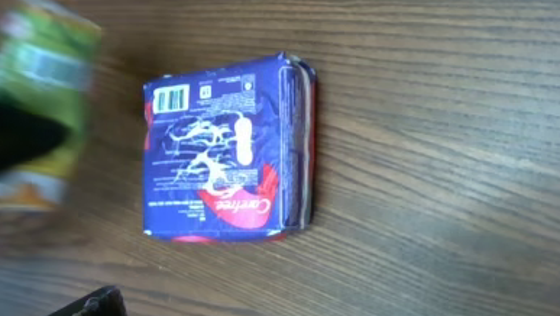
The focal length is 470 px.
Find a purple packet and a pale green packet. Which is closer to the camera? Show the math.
Purple packet: pixel (229, 145), depth ≈ 31.9 cm
Pale green packet: pixel (32, 71), depth ≈ 29.0 cm
Depths: 29.0 < 31.9
Closer: pale green packet
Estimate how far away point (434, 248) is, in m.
0.33
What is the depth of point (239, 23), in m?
0.40
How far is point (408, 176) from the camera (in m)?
0.34
